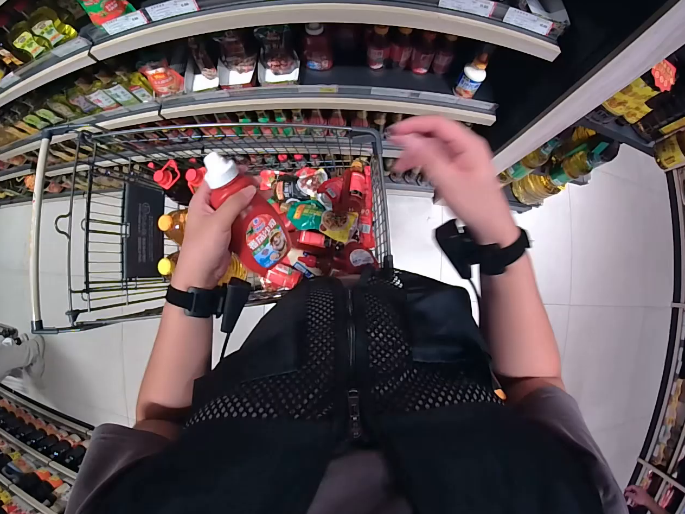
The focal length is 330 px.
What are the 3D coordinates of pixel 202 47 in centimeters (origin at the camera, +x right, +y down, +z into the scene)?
(-31.1, -50.1, 62.1)

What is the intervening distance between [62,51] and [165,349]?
2.171 ft

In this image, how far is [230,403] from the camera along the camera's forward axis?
23.4cm

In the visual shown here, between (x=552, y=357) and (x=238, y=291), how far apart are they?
0.406 meters

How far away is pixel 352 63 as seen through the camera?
76.0cm

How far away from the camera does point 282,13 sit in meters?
0.443

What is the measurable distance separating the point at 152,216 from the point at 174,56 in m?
0.481

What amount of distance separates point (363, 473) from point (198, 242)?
0.290 m

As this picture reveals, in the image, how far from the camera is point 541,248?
1565mm

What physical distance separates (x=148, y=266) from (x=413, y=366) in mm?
804

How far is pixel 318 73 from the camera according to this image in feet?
2.476

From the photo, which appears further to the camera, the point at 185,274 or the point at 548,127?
the point at 548,127

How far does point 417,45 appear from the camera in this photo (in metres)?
0.652

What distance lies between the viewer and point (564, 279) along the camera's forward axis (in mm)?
1512

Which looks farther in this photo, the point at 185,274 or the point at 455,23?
the point at 455,23

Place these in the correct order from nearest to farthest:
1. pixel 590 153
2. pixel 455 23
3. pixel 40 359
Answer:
pixel 455 23 → pixel 590 153 → pixel 40 359

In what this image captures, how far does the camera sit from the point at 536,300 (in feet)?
1.088

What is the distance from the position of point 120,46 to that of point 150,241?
1.779 feet

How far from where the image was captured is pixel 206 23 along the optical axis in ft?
1.448

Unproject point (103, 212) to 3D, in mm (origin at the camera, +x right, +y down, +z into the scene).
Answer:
(-591, -121, 671)

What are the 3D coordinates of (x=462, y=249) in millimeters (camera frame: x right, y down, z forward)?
(135, -9, 359)

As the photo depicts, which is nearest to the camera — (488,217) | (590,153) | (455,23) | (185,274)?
(488,217)

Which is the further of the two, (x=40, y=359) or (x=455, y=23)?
(x=40, y=359)
